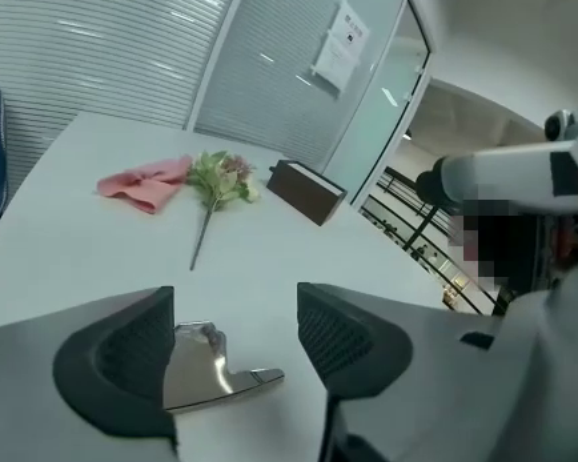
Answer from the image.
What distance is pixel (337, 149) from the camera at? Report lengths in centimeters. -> About 143 centimeters.
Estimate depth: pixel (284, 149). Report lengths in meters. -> About 1.14 meters.
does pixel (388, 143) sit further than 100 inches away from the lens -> No.
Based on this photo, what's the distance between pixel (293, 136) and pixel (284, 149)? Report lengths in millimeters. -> About 97 millimeters.
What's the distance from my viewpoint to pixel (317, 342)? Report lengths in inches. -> About 3 inches.
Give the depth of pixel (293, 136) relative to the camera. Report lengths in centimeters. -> About 111 centimeters.
